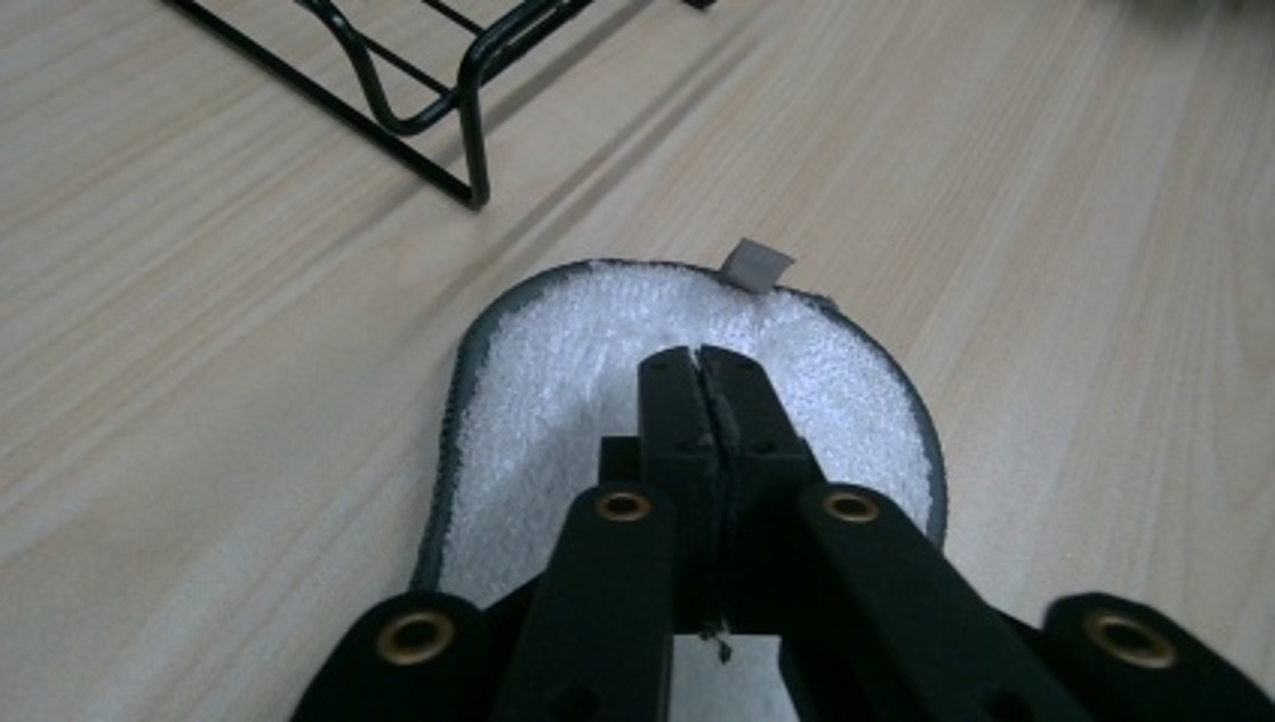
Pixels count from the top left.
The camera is 13 centimetres above the tabletop.
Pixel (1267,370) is 0 centimetres above the tabletop.
